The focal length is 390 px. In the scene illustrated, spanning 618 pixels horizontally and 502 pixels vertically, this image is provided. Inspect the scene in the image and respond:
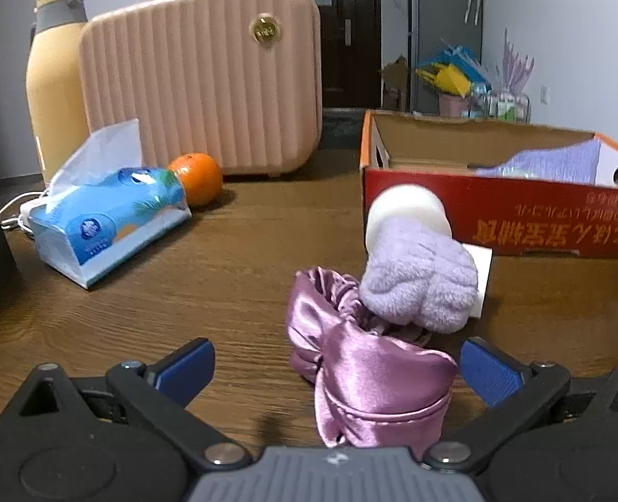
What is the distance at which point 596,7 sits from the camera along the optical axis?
0.888 metres

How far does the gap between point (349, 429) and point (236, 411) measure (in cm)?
6.9

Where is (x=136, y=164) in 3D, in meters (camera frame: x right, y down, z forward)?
(-0.170, -0.084, 0.347)

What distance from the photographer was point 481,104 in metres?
1.804

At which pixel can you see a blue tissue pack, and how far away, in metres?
(109, 222), 0.281 metres

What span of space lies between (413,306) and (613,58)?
1.366 meters

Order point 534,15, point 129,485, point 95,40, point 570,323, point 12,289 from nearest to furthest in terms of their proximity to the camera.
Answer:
point 129,485, point 570,323, point 12,289, point 95,40, point 534,15

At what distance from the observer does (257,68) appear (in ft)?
1.234

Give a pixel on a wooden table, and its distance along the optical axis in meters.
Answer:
(238, 263), 0.302 meters

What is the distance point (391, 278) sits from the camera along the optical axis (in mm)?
167

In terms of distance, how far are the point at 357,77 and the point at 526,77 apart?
2.902m

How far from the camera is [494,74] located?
215.4 cm

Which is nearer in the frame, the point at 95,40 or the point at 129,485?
the point at 129,485

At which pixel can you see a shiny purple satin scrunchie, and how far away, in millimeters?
[367,366], 139 millimeters

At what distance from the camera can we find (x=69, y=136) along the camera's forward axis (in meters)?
0.463

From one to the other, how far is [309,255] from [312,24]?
0.259 meters

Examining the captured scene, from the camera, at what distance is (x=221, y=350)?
22.0 centimetres

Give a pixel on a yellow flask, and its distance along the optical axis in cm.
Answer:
[57, 82], 41.8 cm

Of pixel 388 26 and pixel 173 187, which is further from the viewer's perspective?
pixel 388 26

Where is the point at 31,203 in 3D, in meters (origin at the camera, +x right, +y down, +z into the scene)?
(-0.327, -0.054, 0.367)

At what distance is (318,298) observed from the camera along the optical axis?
0.185 meters

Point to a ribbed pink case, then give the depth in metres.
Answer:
(202,82), 0.390 metres
